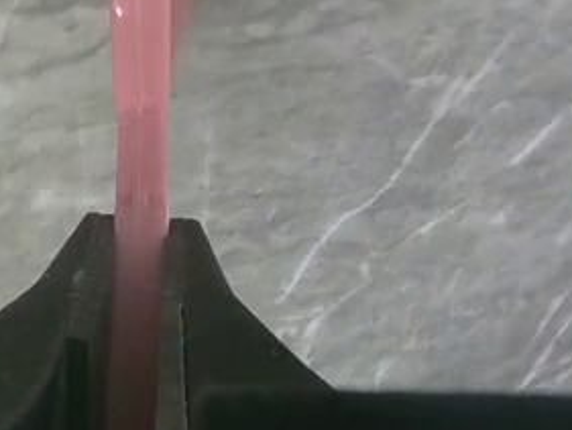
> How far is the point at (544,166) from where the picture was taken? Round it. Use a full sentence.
The distance between the lens and the point at (544,166) is 0.36 m.
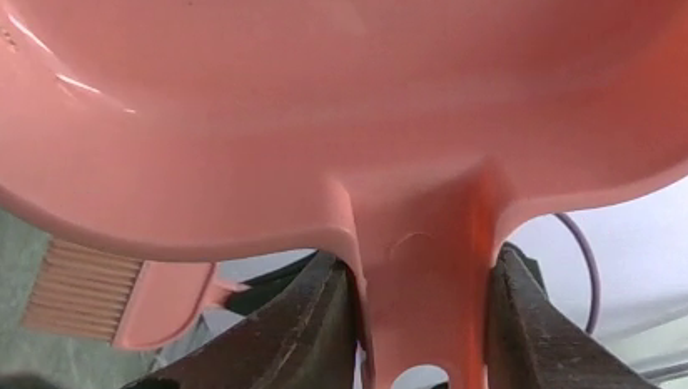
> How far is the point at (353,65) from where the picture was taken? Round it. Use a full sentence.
The distance between the lens and the point at (353,65) is 0.14 m.
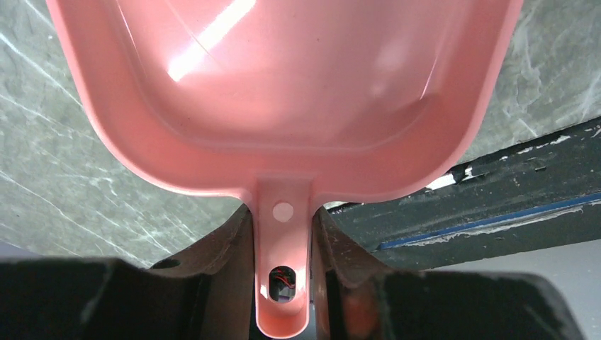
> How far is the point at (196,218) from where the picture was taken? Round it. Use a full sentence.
The distance between the lens and the point at (196,218) is 0.26 m.
